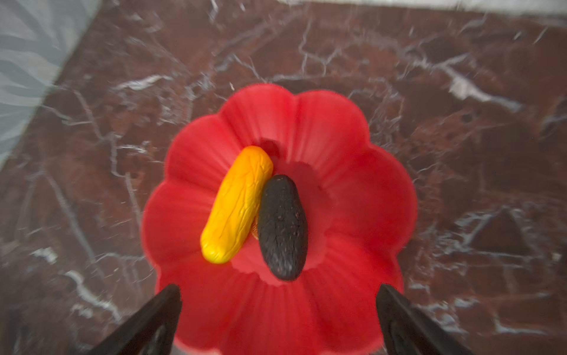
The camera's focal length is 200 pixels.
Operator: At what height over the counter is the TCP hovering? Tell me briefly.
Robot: The fingertips are 12.8 cm off the counter.
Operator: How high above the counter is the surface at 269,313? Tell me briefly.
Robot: Measured up from the counter, the surface at 269,313 is at 2.0 cm.
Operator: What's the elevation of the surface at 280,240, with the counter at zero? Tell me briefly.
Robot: The surface at 280,240 is 5.4 cm above the counter.
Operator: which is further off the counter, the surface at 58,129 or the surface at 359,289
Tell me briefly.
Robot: The one that's higher is the surface at 359,289.
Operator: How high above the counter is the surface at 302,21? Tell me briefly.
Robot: Relative to the counter, the height of the surface at 302,21 is 0.0 cm.
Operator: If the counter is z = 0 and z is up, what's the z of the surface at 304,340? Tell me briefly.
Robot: Measured up from the counter, the surface at 304,340 is at 3.7 cm.
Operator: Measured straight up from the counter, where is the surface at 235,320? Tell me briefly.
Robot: The surface at 235,320 is 2.8 cm above the counter.
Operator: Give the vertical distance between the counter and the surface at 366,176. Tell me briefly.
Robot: The surface at 366,176 is 4.0 cm above the counter.
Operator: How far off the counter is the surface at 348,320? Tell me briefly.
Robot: Relative to the counter, the height of the surface at 348,320 is 3.8 cm.
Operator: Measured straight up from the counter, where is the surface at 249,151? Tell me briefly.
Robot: Measured up from the counter, the surface at 249,151 is at 4.3 cm.
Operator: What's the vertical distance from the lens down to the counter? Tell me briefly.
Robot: The camera is 22.9 cm above the counter.
